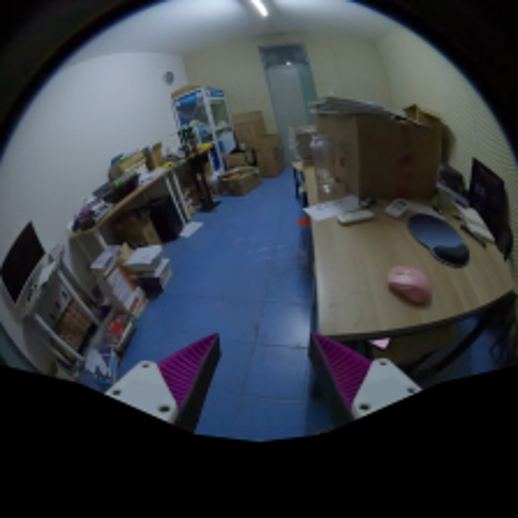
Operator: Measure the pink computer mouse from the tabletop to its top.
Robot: It stands 3.3 centimeters high.
